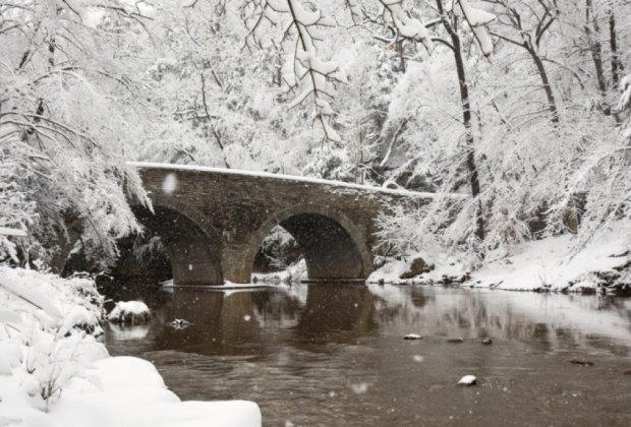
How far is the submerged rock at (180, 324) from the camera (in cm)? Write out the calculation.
Opposite edges: (168, 324), (191, 324)
Actual size ≈ 38.3 cm
Size in pixels = 191 - 168 = 23 px
Focal length ≈ 620 px
Depth = focal length * actual size / size in pixels = 620 * 38.3 / 23 = 1032.4 cm
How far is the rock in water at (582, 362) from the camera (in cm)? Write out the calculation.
Opposite edges: (569, 360), (593, 364)
Actual size ≈ 25.7 cm
Size in pixels = sqrt((593 - 569)^2 + (364 - 360)^2) = 24 px
Depth = focal length * actual size / size in pixels = 620 * 25.7 / 24 = 663.9 cm
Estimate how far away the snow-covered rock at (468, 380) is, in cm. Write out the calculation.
Opposite edges: (457, 381), (477, 381)
Actual size ≈ 17.8 cm
Size in pixels = 477 - 457 = 20 px
Depth = focal length * actual size / size in pixels = 620 * 17.8 / 20 = 551.8 cm
